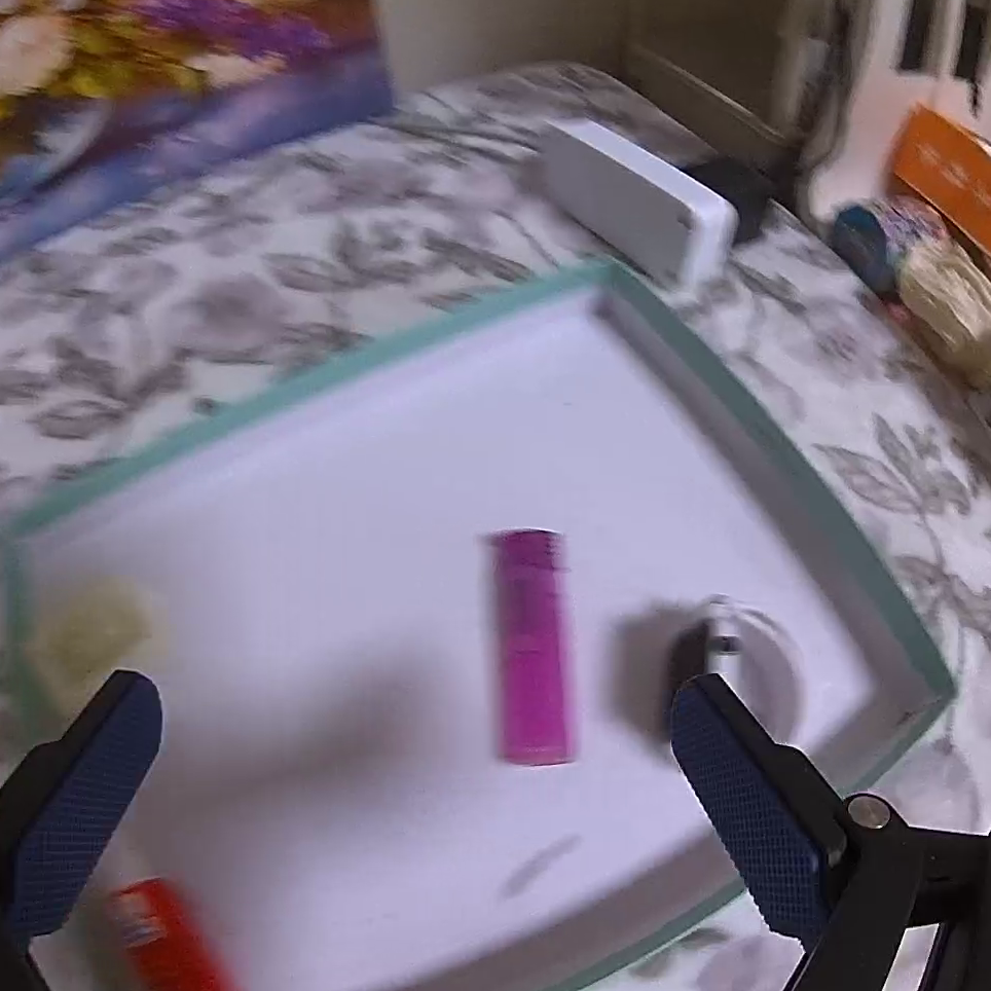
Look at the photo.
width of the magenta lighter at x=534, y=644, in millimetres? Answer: 25 millimetres
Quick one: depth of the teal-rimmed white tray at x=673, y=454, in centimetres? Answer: 23.7 centimetres
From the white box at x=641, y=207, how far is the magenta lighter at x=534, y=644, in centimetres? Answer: 21.7 centimetres
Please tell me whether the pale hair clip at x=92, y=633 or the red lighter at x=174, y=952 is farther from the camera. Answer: the pale hair clip
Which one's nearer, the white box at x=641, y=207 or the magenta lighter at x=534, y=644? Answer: the magenta lighter
